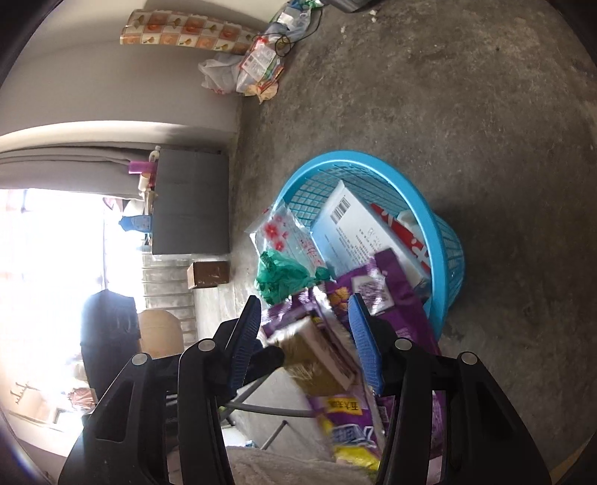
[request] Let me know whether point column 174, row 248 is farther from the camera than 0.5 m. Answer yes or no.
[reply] yes
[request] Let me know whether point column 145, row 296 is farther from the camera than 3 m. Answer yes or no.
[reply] no
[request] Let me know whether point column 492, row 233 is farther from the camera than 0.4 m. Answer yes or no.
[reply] no
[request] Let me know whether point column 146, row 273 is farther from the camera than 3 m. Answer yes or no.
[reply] no
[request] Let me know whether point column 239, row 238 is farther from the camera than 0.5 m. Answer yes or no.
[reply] yes
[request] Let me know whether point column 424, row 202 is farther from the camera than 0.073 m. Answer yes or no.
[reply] yes
